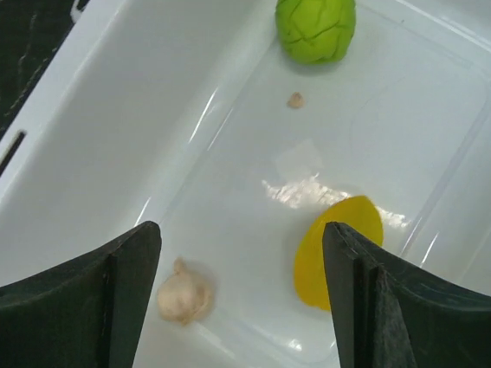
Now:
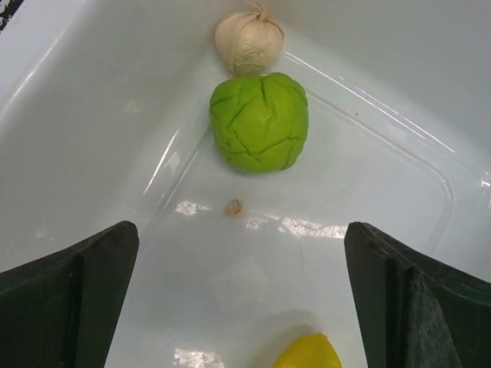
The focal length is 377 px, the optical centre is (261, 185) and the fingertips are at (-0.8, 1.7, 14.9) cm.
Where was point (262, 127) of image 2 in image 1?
[315, 15]
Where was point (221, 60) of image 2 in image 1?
out of view
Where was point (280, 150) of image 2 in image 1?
[329, 35]
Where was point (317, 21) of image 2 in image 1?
out of view
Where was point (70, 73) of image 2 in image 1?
out of view
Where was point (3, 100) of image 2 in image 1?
out of view
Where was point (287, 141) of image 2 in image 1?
[335, 28]
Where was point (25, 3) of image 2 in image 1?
out of view
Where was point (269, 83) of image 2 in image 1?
out of view
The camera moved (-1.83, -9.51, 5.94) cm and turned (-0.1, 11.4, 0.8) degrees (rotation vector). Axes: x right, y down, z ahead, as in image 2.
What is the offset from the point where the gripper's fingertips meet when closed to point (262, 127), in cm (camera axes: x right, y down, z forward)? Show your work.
In image 1: (315, 15)
Lens distortion: small
Without the rotation = (315, 15) rotated by (0.1, -11.4, -0.8) degrees = (237, 15)
Disparity in y = 15 - 127 = -112 px
Pixels from centre = 15 - 185 = -170 px
Depth = (focal length * move down - pixels from centre * move ahead) / disparity = (377 * (-9.51) - (-170) * 5.94) / (-112) = (-3585.27 - (-1009.8)) / (-112) = -2575.47 / (-112) = 23.0 cm
Right of the camera = (x - centre x) * depth / focal length = (262 - 261) * 23.0 / 377 = 0.1 cm
Down from the camera = (y - centre y) * depth / focal length = (127 - 185) * 23.0 / 377 = -3.5 cm
Offset = (right, down, depth) - fingertips = (0.1, -3.5, 23.0) - (-0.8, 1.7, 14.9) = (0.9, -5.2, 8.1) cm
Between the fingers? no
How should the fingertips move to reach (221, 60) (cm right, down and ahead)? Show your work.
In image 1: out of view, so can't triangulate
Depth by eye ~ 28.9 cm
Right of the camera = (x - centre x) * depth / focal length = (221 - 261) * 28.9 / 377 = -3.1 cm
Down from the camera = (y - centre y) * depth / focal length = (60 - 185) * 28.9 / 377 = -9.6 cm
Offset = (right, down, depth) - fingertips = (-3.1, -9.6, 28.9) - (-0.8, 1.7, 14.9) = (-2.3, -11.3, 14.0) cm
Between the fingers? no
